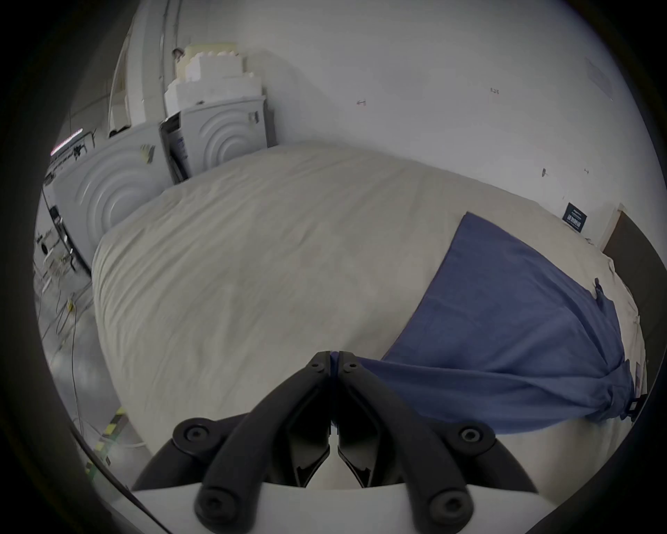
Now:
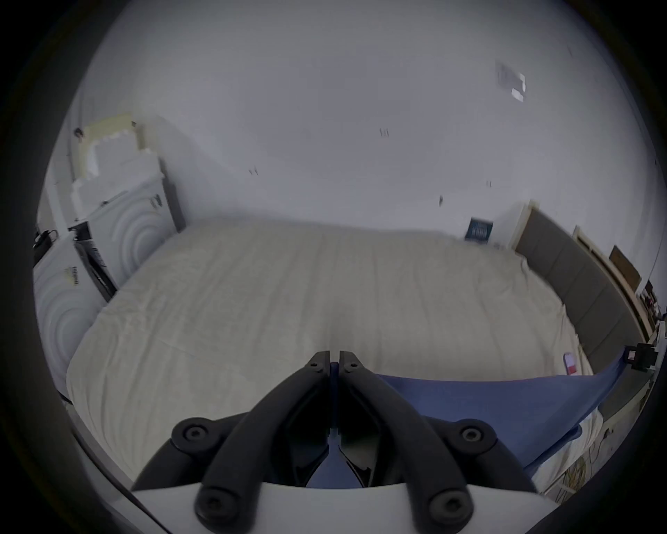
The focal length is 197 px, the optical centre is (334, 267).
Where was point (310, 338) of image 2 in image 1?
[423, 221]
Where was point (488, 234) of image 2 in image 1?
[581, 226]
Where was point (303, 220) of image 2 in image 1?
[405, 157]
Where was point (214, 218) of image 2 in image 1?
[311, 141]
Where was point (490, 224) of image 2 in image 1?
[584, 216]
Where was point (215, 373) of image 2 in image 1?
[290, 226]
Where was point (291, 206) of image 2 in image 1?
[395, 140]
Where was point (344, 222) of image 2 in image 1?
[447, 167]
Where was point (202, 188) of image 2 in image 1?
[303, 114]
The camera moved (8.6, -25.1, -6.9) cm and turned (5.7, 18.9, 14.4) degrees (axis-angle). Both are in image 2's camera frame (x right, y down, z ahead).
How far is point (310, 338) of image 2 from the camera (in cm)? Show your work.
In image 1: (423, 221)
Lens distortion: too large to triangulate
Estimated depth ≈ 46.1 cm
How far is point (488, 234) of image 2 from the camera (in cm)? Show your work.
In image 1: (581, 226)
Lens distortion: too large to triangulate
Estimated depth ≈ 94.2 cm
